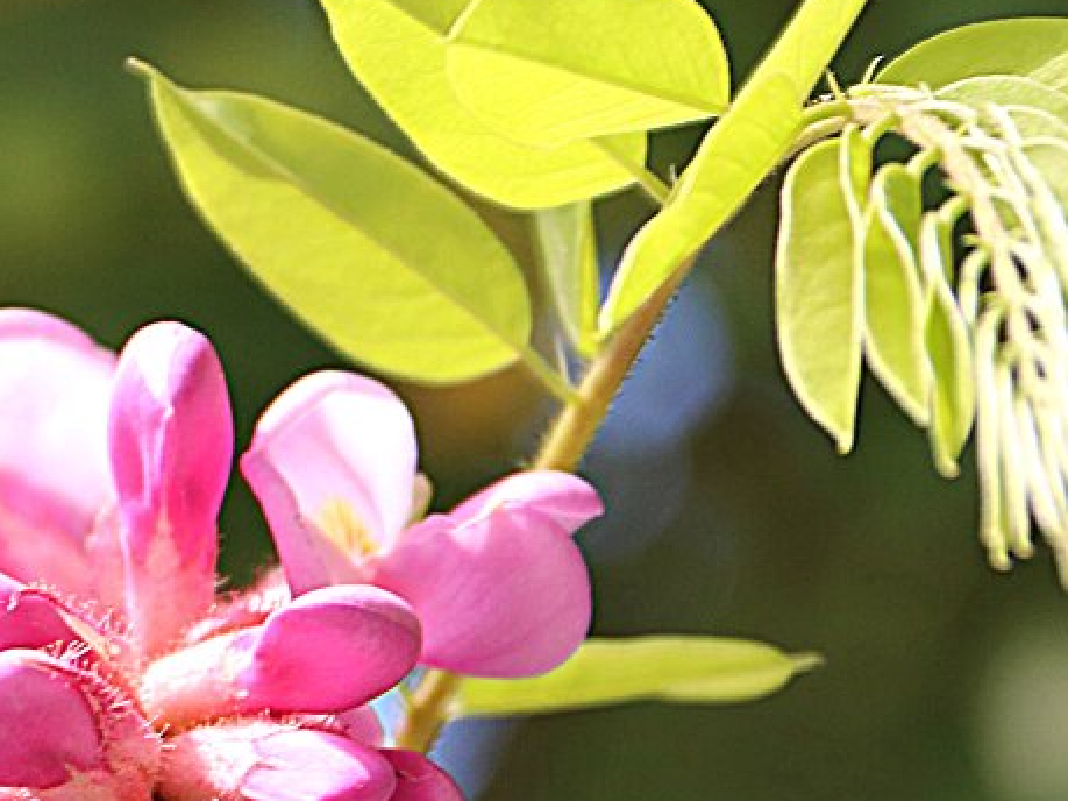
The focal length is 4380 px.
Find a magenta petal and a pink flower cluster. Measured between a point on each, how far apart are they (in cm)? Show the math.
Magenta petal: pixel (168, 473), depth ~ 26.8 cm
Pink flower cluster: pixel (117, 776), depth ~ 26.0 cm
Offset in the image plane ~ 1.9 cm
Depth offset = 26.8 - 26.0 = 0.8 cm
Straight-line distance = sqrt(offset in the image plane**2 + depth offset**2) = sqrt(1.9**2 + 0.8**2) = 2.1 cm
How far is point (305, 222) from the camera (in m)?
0.30
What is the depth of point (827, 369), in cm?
26.5
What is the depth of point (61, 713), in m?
0.25
